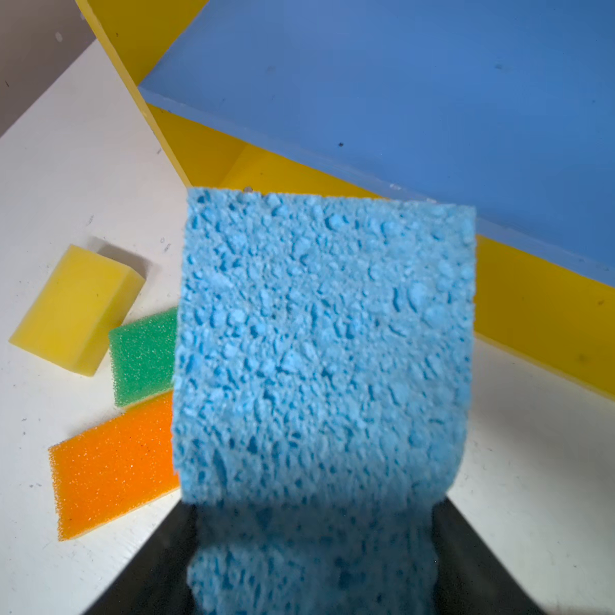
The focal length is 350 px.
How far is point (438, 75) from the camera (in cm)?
22.3
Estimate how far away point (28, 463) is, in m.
0.297
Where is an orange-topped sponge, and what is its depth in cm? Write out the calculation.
Location: (113, 464)
Edges: (96, 427), (136, 508)
Size in pixels = √((136 - 96)² + (508 - 427)²) = 90 px
True size ≈ 6.9 cm
Depth = focal length × true size / size in pixels = 350 × 6.9 / 90 = 26.8 cm
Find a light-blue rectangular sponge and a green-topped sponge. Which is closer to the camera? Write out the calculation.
Light-blue rectangular sponge: pixel (322, 374), depth ≈ 8.7 cm
Green-topped sponge: pixel (144, 340), depth ≈ 30.6 cm
Depths: 8.7 < 30.6
Closer: light-blue rectangular sponge
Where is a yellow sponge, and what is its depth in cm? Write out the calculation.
Location: (89, 293)
Edges: (42, 290), (112, 328)
Size in pixels = √((112 - 42)² + (328 - 290)²) = 80 px
True size ≈ 7.2 cm
Depth = focal length × true size / size in pixels = 350 × 7.2 / 80 = 31.5 cm
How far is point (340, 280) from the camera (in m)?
0.089
